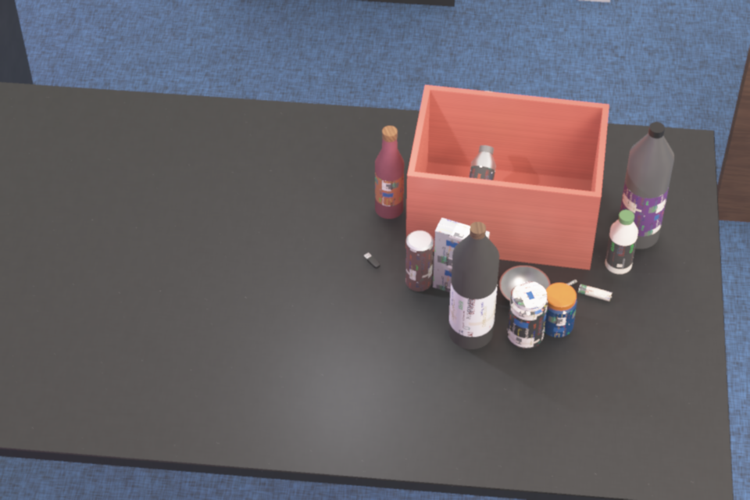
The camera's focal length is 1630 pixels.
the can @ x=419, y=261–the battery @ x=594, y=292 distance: 0.36 metres
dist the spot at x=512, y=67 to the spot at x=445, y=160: 1.61 metres
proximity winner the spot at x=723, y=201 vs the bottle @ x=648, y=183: The bottle @ x=648, y=183
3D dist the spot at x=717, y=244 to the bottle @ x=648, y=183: 0.26 metres
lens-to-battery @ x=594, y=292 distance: 3.28 metres
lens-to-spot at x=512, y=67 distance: 5.06 metres
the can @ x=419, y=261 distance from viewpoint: 3.22 metres
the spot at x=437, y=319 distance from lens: 3.26 metres
